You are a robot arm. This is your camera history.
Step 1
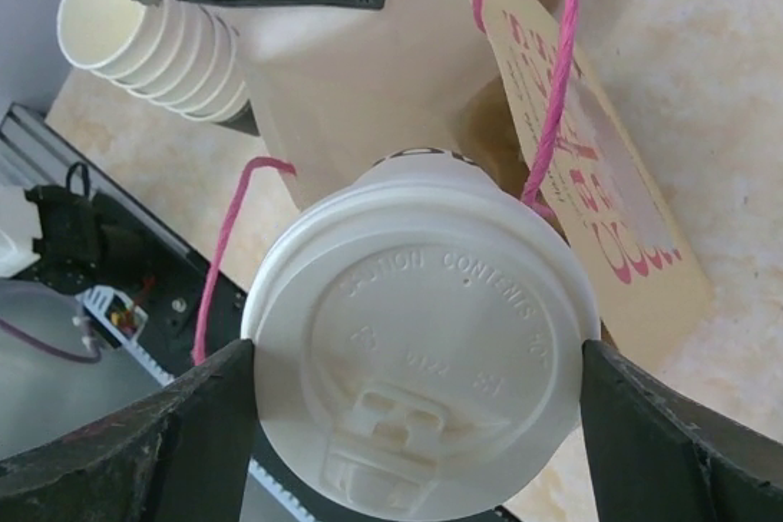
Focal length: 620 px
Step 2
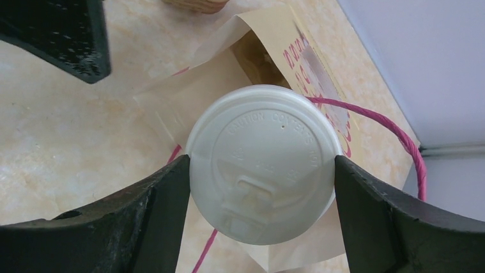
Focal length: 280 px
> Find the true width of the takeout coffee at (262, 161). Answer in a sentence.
The width across the takeout coffee at (262, 161) works out to 8.1 centimetres.
